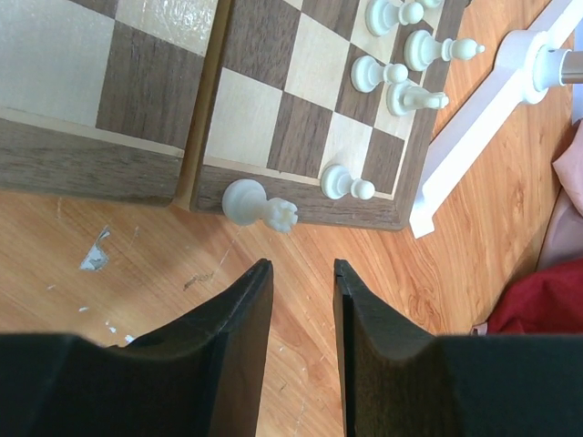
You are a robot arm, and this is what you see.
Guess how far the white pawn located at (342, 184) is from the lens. ~17.6 cm
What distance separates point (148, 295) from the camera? ~16.9 cm
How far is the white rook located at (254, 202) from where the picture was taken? ~14.5 cm
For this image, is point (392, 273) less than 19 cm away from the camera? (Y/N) N
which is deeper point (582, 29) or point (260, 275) point (582, 29)
